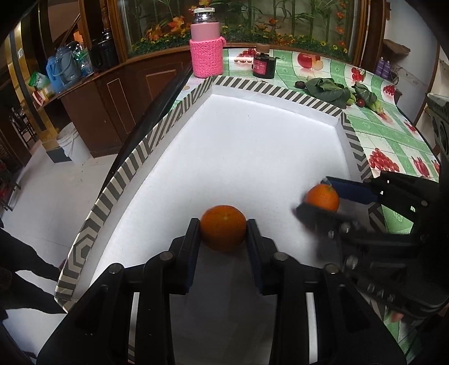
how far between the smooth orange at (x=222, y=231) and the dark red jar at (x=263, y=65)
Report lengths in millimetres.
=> Estimated: 399 mm.
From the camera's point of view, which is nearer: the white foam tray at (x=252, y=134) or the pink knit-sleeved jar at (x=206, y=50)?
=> The white foam tray is nearer the lens.
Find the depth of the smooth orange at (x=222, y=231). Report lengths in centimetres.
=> It's roughly 10.2 cm from the lens.
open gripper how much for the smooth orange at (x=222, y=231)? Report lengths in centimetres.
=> About 2.9 cm across.
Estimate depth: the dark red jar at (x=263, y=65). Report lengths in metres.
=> Depth: 0.335 m.
